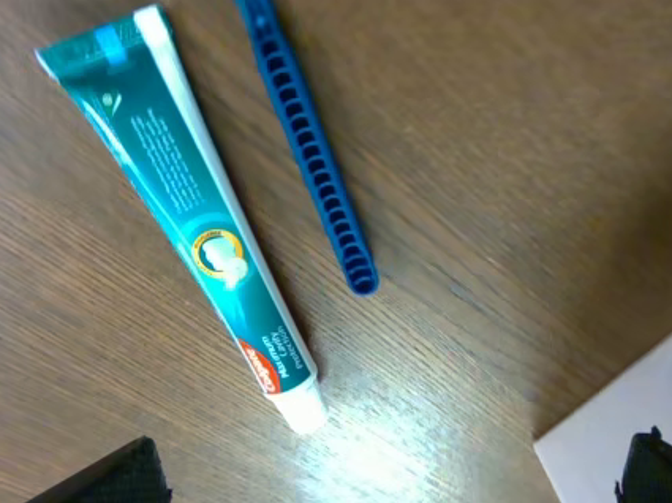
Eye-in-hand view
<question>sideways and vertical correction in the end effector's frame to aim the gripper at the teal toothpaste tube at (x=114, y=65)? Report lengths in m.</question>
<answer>0.079m left and 0.064m up</answer>
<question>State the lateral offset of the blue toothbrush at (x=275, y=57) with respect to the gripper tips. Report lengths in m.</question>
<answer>0.036m left</answer>
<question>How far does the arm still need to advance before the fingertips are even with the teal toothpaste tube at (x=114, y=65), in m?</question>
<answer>0.084m</answer>
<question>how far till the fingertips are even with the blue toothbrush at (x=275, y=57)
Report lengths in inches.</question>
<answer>3.7in</answer>
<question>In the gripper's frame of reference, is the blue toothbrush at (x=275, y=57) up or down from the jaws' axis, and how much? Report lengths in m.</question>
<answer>0.066m up</answer>
